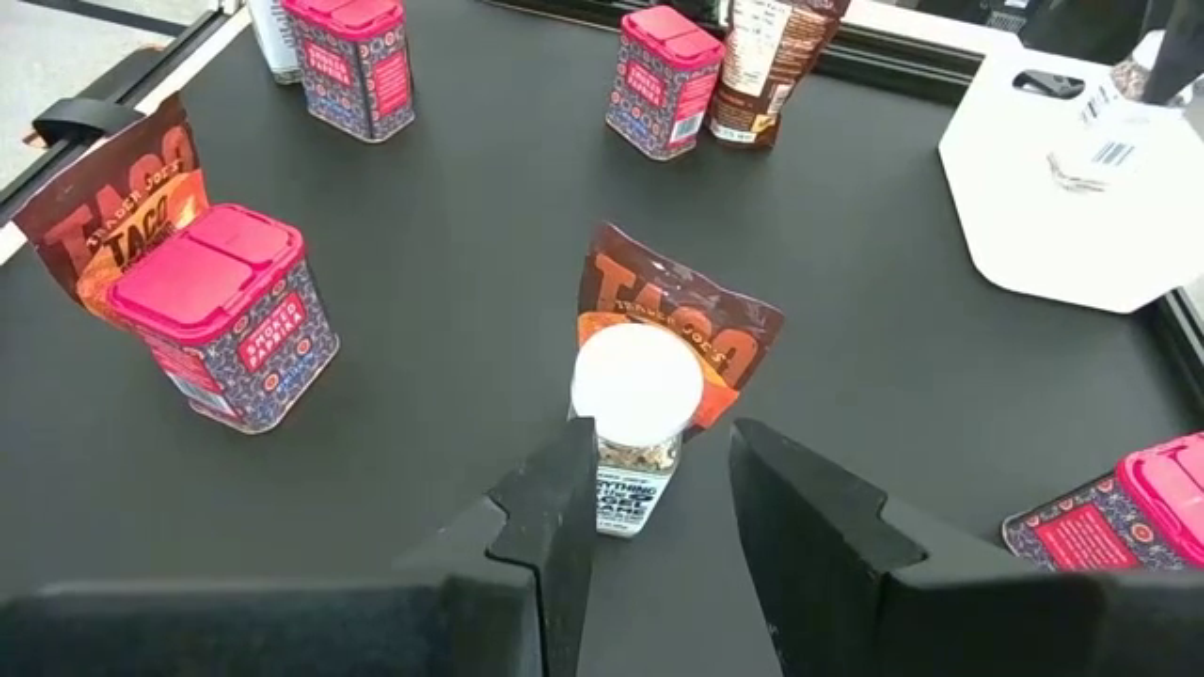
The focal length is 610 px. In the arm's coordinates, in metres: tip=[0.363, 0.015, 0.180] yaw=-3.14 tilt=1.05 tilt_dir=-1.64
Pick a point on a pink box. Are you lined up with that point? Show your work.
Pink box: at (215, 299)
Going straight down, the gripper lands at: (572, 665)
Error right in the picture ≈ -0.151 m
Error up in the picture ≈ 0.103 m
Picture right, in the arm's axes = (cos(yaw), sin(yaw)) = (cos(-3.14), sin(-3.14)) = (-1.000, -0.002)
Picture up, in the arm's axes = (-sin(yaw), cos(yaw)) = (0.002, -1.000)
Move = error right * picture right + error up * picture up = -0.151 * (-1.000, -0.002) + 0.103 * (0.002, -1.000) = (0.151, -0.103) m
Goal = tip + move = (0.363, 0.015) + (0.151, -0.103) = (0.514, -0.088) m
Distance to move = sqrt(0.151^2 + (-0.103)^2) = 0.183 m
Lined up (within 0.02 m)? 0.183 >= 0.02, so no
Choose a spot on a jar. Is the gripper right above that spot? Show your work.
Jar: at (636, 373)
Going straight down, the gripper lands at: (572, 665)
Error right in the picture ≈ 0.009 m
Error up in the picture ≈ 0.070 m
Picture right, in the arm's axes = (cos(yaw), sin(yaw)) = (cos(-3.14), sin(-3.14)) = (-1.000, -0.002)
Picture up, in the arm's axes = (-sin(yaw), cos(yaw)) = (0.002, -1.000)
Move = error right * picture right + error up * picture up = 0.009 * (-1.000, -0.002) + 0.070 * (0.002, -1.000) = (-0.009, -0.070) m
Goal = tip + move = (0.363, 0.015) + (-0.009, -0.070) = (0.354, -0.055) m
Distance to move = sqrt((-0.009)^2 + (-0.070)^2) = 0.071 m
Lined up (within 0.02 m)? 0.071 >= 0.02, so no
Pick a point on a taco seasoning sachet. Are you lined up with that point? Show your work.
Taco seasoning sachet: at (783, 31)
Going straight down, the gripper lands at: (572, 665)
Error right in the picture ≈ 0.119 m
Error up in the picture ≈ 0.370 m
Picture right, in the arm's axes = (cos(yaw), sin(yaw)) = (cos(-3.14), sin(-3.14)) = (-1.000, -0.002)
Picture up, in the arm's axes = (-sin(yaw), cos(yaw)) = (0.002, -1.000)
Move = error right * picture right + error up * picture up = 0.119 * (-1.000, -0.002) + 0.370 * (0.002, -1.000) = (-0.118, -0.370) m
Goal = tip + move = (0.363, 0.015) + (-0.118, -0.370) = (0.245, -0.355) m
Distance to move = sqrt((-0.118)^2 + (-0.370)^2) = 0.388 m
Lined up (within 0.02 m)? 0.388 >= 0.02, so no
